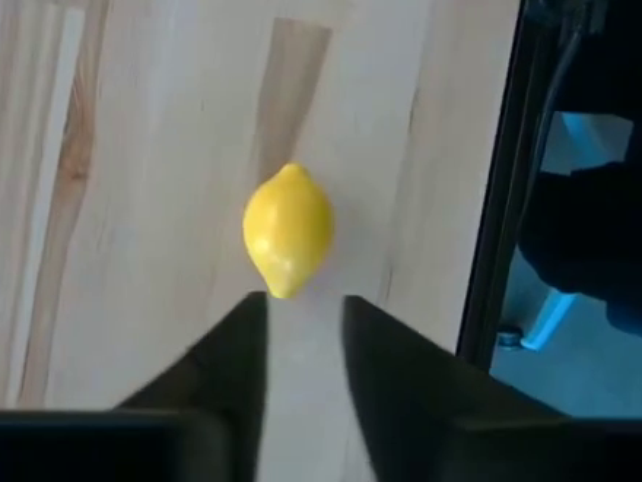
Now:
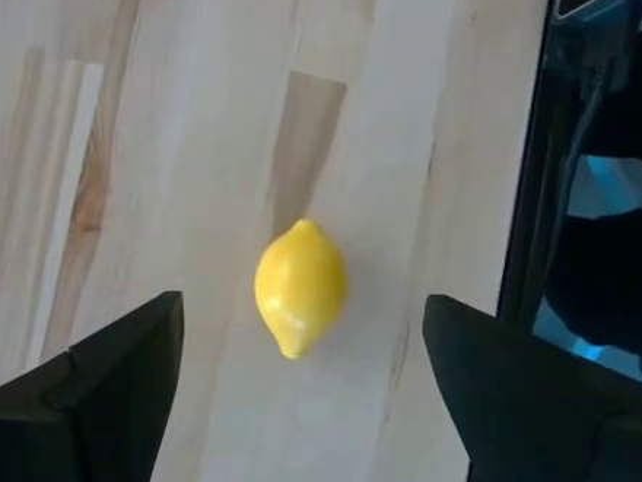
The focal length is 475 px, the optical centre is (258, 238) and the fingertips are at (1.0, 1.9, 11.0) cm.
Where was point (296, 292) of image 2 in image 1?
[283, 235]
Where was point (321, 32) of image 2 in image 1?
out of view
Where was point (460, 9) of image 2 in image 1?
out of view
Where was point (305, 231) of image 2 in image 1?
[292, 175]
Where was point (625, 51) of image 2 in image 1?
out of view
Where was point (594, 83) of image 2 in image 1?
[573, 28]
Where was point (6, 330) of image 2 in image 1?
out of view
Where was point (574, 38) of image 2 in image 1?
out of view
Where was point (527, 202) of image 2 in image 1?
[505, 149]
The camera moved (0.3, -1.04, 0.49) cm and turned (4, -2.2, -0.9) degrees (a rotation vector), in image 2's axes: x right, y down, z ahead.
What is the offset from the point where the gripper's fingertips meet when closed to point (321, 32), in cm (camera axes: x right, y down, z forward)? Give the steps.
Match in image 1: out of view, so can't triangulate
Depth ≈ 25.1 cm
Right of the camera = (x - centre x) × depth / focal length = (321 - 258) × 25.1 / 475 = 3.3 cm
Down from the camera = (y - centre y) × depth / focal length = (32 - 238) × 25.1 / 475 = -10.9 cm
From the fingertips = (right, down, depth) - fingertips = (3.3, -10.9, 25.1) - (1.0, 1.9, 11.0) = (2.3, -12.8, 14.1) cm
Would closing now pinch that exact spot? no
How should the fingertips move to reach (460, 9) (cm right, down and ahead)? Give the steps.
Match in image 1: out of view, so can't triangulate
Depth ≈ 25.8 cm
Right of the camera ≈ 11.1 cm
Down from the camera ≈ -12.6 cm
From the fingertips = (right, down, depth) - fingertips = (11.1, -12.6, 25.8) - (1.0, 1.9, 11.0) = (10.1, -14.5, 14.8) cm
Would closing now pinch that exact spot? no
